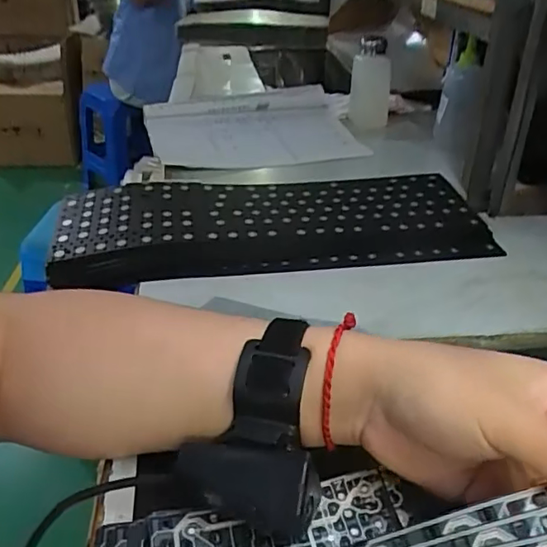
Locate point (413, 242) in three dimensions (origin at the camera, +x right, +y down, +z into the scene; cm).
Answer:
(14.1, -3.1, 54.2)

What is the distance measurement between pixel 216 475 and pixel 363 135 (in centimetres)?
70.7

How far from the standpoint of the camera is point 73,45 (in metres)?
2.04

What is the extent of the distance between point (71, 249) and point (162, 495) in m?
0.29

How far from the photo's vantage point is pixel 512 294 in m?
0.49

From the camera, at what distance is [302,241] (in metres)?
0.53

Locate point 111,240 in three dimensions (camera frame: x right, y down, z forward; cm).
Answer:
(-15.0, -3.1, 49.9)

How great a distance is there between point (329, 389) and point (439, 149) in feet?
2.12

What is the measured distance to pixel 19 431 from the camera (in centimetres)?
31.2

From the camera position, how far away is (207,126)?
0.84 m

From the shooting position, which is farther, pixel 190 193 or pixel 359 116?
pixel 359 116

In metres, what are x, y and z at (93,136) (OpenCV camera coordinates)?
(-0.732, -0.557, 2.197)

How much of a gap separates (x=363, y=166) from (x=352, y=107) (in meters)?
0.21

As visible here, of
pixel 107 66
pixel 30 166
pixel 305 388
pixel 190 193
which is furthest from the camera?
pixel 30 166

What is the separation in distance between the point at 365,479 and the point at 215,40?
1084mm

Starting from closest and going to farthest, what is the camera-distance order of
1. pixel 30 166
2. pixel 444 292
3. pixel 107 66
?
pixel 444 292
pixel 107 66
pixel 30 166

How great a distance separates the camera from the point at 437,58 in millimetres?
1264

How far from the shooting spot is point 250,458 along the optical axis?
0.891 ft

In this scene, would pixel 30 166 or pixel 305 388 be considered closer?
pixel 305 388

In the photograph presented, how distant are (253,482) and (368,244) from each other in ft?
1.02

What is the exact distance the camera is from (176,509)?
0.909ft

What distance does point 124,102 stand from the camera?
1858 mm

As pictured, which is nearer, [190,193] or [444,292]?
[444,292]
